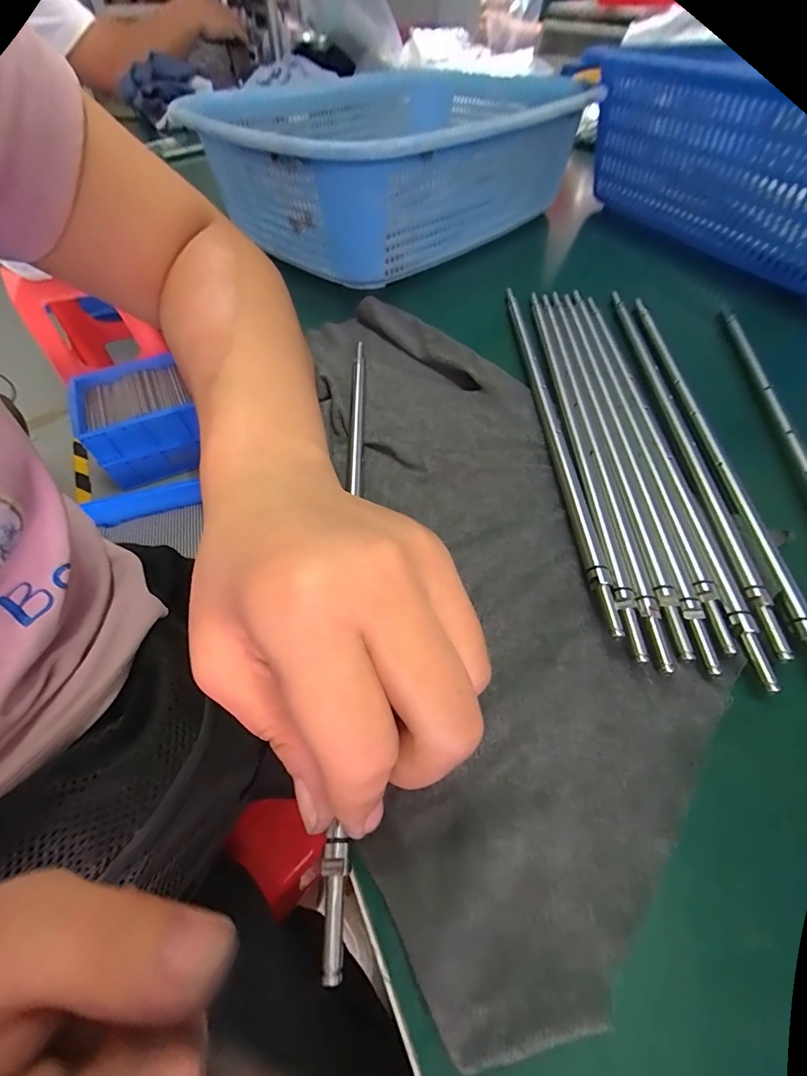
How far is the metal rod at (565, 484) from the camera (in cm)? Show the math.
Endpoints: (513, 293), (613, 637)
True size: about 18.9 cm
Size in the image = sqrt((613 - 513)^2 + (637 - 293)^2) = 358 px
Focal length: about 410 px
Depth = focal length * true size / size in the image = 410 * 18.9 / 358 = 21.6 cm
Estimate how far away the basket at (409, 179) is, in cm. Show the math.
Endpoints: (199, 138), (598, 92)
True size: about 33.8 cm
Size in the image = sqrt((598 - 199)^2 + (138 - 92)^2) = 402 px
Depth = focal length * true size / size in the image = 410 * 33.8 / 402 = 34.5 cm
